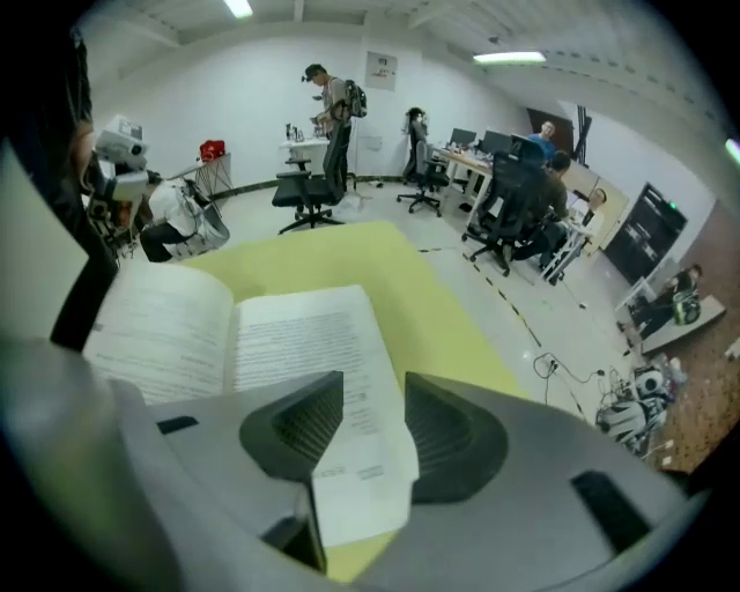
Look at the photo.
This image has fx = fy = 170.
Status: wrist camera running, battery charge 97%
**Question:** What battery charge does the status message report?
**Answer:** The battery charge is 97%.

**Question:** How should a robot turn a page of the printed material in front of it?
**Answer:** Pinch just one page lightly near its outer edge and turn it slowly so that it doesn't tear or crease.

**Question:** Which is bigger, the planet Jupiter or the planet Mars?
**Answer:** Jupiter is much bigger than Mars.

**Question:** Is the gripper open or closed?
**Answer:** It is open.

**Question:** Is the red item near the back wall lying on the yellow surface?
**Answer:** No, the red item is on a stand or table near the back wall.

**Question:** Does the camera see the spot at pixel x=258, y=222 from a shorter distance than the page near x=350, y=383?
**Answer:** no

